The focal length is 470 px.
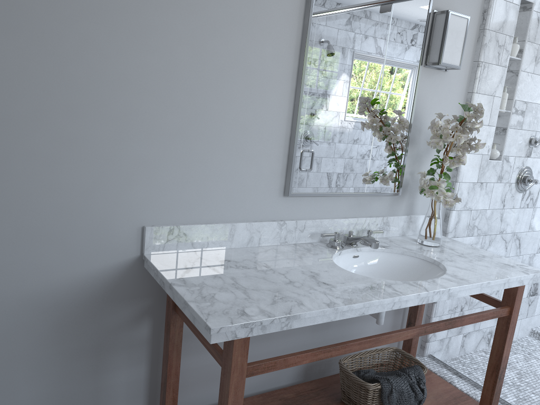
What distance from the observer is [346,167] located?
2170mm

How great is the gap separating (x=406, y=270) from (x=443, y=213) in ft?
2.10

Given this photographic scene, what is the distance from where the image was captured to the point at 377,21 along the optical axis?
207 cm

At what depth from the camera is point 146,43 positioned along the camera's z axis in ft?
5.30

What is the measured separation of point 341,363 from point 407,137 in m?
1.14

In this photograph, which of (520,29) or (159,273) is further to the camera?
(520,29)

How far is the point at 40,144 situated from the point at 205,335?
823 mm

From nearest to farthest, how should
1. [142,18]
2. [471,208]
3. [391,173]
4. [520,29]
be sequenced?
1. [142,18]
2. [391,173]
3. [471,208]
4. [520,29]

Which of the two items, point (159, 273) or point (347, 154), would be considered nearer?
point (159, 273)

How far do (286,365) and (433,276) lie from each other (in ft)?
2.97

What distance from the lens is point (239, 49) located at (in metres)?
1.80

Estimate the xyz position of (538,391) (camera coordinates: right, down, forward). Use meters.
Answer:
(2.31, 1.63, 4.02)

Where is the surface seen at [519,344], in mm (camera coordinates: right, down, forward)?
(2503, 1428, 4699)

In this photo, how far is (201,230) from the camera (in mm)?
1864

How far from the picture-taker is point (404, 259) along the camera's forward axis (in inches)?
86.9

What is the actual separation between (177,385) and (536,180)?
14.5ft

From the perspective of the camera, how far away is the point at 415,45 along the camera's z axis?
7.28 ft

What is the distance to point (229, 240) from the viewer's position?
6.37 ft

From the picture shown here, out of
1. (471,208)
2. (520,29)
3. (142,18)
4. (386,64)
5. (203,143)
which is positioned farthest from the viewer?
(520,29)

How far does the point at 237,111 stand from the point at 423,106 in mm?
1062

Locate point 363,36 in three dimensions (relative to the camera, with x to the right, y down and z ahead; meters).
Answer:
(0.41, -0.73, 2.05)

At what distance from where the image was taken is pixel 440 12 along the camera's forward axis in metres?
2.23

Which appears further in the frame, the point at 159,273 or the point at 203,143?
the point at 203,143
